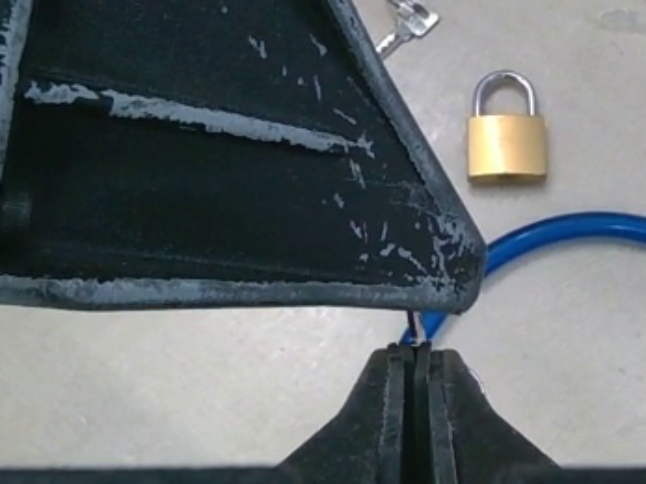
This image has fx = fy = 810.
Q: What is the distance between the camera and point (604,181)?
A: 14.4 in
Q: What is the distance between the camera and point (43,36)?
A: 4.0 in
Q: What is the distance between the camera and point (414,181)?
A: 5.0 in
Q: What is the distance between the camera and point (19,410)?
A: 15.4 in
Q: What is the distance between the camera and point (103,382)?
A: 15.2 in
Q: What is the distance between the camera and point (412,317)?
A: 14.3 in
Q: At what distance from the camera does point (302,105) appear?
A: 4.6 in
